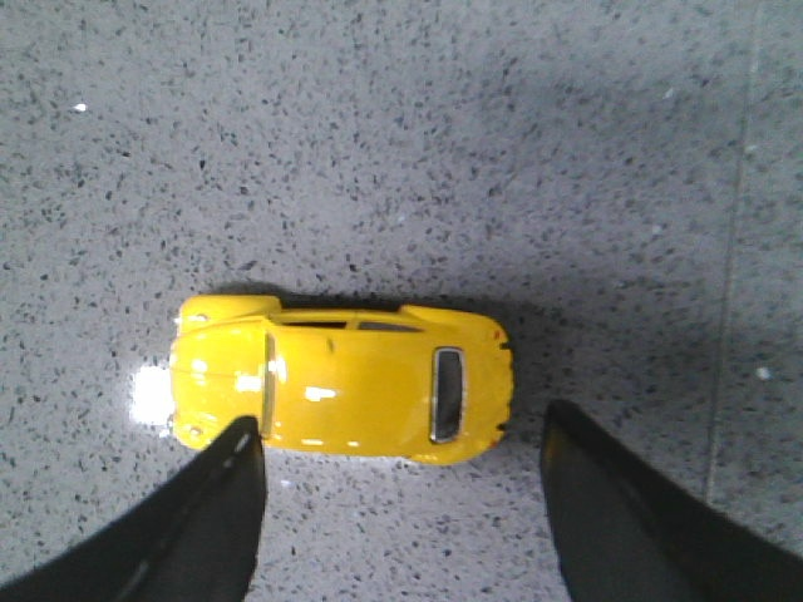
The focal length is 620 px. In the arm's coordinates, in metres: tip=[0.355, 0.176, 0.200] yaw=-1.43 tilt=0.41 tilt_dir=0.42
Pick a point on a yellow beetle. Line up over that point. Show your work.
Yellow beetle: at (410, 381)
Where the gripper would land: (435, 409)
Gap right in the picture ≈ -0.006 m
Gap up in the picture ≈ 0.007 m
Picture right, in the arm's axes = (cos(yaw), sin(yaw)) = (cos(-1.43), sin(-1.43)) = (0.140, -0.990)
Picture up, in the arm's axes = (-sin(yaw), cos(yaw)) = (0.990, 0.140)
Move = gap right × picture right + gap up × picture up = -0.006 × (0.140, -0.990) + 0.007 × (0.990, 0.140) = (0.006, 0.007) m
Target = tip + move = (0.355, 0.176) + (0.006, 0.007) = (0.361, 0.183) m
Distance to move = √(0.006² + 0.007²) = 0.009 m
Lined up before moving (within 0.02 m)? 0.009 < 0.02, so yes
